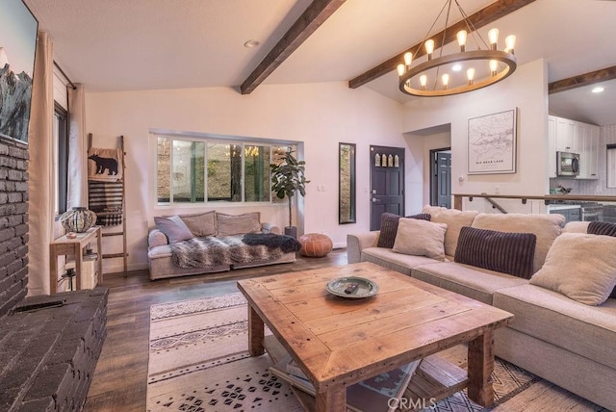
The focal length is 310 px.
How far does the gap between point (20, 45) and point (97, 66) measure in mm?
1389

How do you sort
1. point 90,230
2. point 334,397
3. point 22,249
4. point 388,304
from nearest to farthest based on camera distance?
point 334,397 → point 388,304 → point 22,249 → point 90,230

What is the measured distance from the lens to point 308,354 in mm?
1203

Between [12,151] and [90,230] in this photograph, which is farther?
[90,230]

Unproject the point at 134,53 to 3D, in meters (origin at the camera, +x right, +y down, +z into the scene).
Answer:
(-1.67, -1.47, 2.94)

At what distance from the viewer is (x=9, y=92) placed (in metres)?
1.75

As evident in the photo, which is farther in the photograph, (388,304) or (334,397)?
(388,304)

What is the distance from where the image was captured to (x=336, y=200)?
5.75 m

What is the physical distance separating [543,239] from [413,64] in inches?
135

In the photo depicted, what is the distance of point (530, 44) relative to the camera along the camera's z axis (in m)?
3.85

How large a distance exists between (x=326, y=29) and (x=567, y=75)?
368 centimetres

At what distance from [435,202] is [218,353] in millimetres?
5931

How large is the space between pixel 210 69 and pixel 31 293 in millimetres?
2931

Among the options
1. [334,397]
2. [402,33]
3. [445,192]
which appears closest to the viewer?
[334,397]

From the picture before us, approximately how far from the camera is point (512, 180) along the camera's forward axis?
450 cm

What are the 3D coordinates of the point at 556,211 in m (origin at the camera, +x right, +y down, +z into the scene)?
(3.36, 0.07, 4.12)

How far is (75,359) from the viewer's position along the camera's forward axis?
144 cm

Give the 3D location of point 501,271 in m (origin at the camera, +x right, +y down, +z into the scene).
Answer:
(1.53, 0.52, 2.41)

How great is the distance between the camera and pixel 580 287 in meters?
1.82

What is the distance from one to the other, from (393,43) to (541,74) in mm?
2019

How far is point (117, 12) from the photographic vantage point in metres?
2.23

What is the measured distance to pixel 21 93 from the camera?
192 cm
